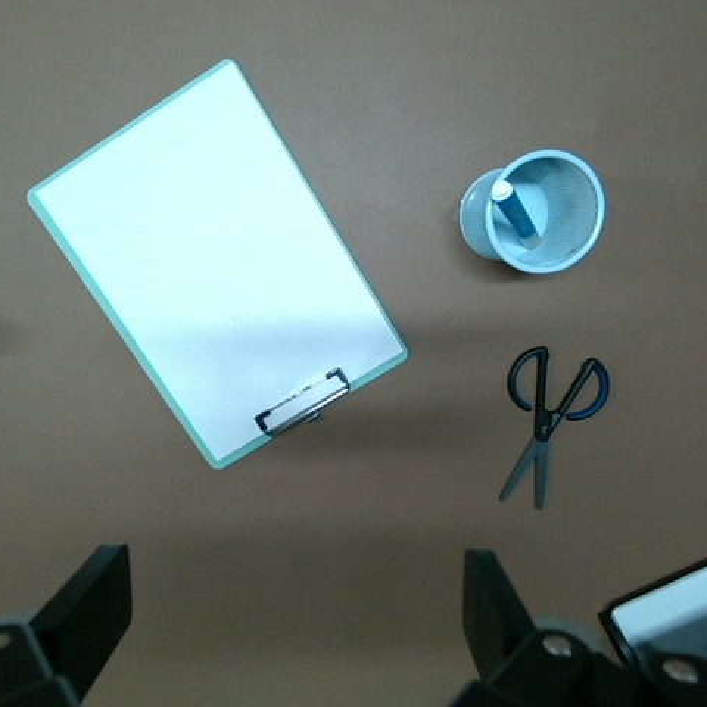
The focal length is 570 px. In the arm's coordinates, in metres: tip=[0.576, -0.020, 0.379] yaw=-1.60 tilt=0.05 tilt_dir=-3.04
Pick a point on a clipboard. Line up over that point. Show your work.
Clipboard: pixel (212, 259)
Going straight down, the gripper lands at: (321, 355)
Gap right in the image ≈ -0.098 m
Gap up in the image ≈ 0.089 m
Image right, in the arm's axes = (cos(yaw), sin(yaw)) = (cos(-1.60), sin(-1.60)) = (-0.029, -1.000)
Image up, in the arm's axes = (-sin(yaw), cos(yaw)) = (1.000, -0.029)
Move = gap right × image right + gap up × image up = -0.098 × (-0.029, -1.000) + 0.089 × (1.000, -0.029) = (0.092, 0.095) m
New position = tip + move = (0.576, -0.020) + (0.092, 0.095) = (0.668, 0.075) m
Distance to move = √(0.092² + 0.095²) = 0.132 m
Lined up before moving (within 0.02 m)? 0.132 ≥ 0.02, so no
